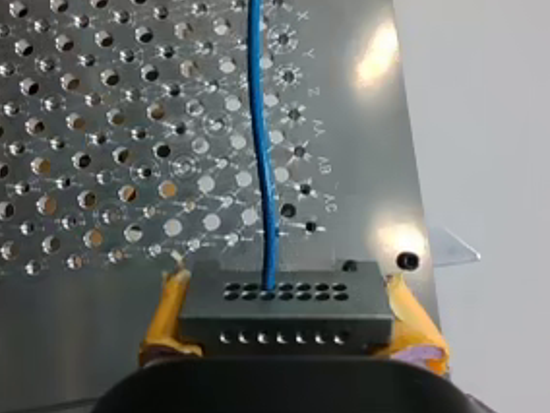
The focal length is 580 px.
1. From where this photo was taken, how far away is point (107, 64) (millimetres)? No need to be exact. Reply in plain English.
In this image, the depth of point (107, 64) is roughly 299 millimeters.
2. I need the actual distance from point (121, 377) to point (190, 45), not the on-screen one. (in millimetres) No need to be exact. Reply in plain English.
As the crow flies, point (121, 377) to point (190, 45) is 172 millimeters.
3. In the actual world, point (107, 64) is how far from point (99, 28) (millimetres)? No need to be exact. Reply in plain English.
The actual distance between point (107, 64) and point (99, 28) is close to 19 millimeters.
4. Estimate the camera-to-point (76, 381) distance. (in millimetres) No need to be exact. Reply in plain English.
The estimated depth of point (76, 381) from the camera is 290 millimeters.
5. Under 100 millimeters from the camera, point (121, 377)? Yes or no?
No.
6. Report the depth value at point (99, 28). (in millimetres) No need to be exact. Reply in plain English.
In this image, the depth of point (99, 28) is roughly 300 millimeters.
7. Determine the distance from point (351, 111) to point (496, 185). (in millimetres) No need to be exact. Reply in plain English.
The segment joining point (351, 111) and point (496, 185) has a length of 101 millimeters.
